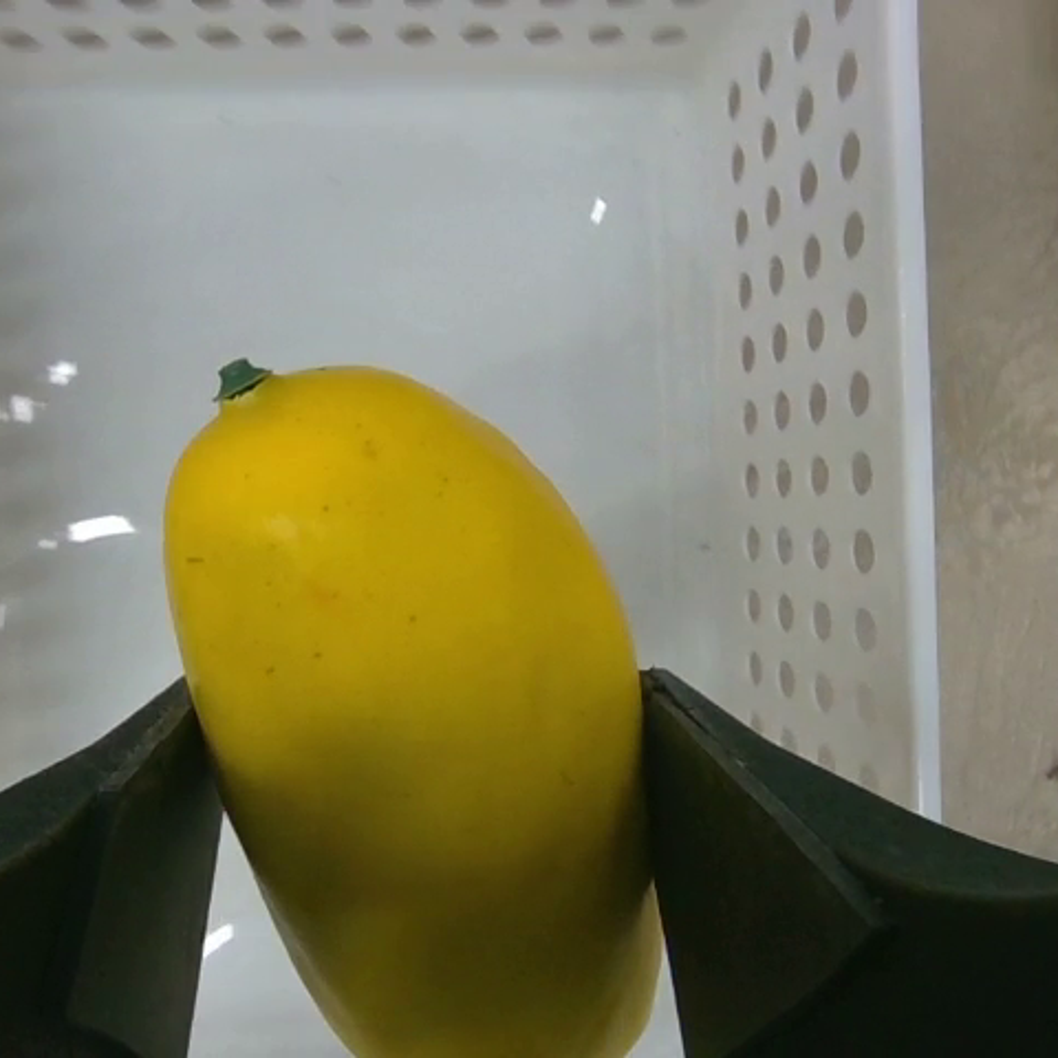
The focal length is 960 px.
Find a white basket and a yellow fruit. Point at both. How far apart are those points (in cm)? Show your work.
White basket: pixel (818, 331), depth: about 19.4 cm
Yellow fruit: pixel (378, 552), depth: about 10.5 cm
Gap across the image: about 9.4 cm
Depth gap = 19.4 - 10.5 = 8.9 cm
Total distance = sqrt(gap across the image^2 + depth gap^2) = sqrt(9.4^2 + 8.9^2) = 12.9 cm
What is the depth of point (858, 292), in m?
0.18
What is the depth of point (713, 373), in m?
0.24
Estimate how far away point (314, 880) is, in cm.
11.6
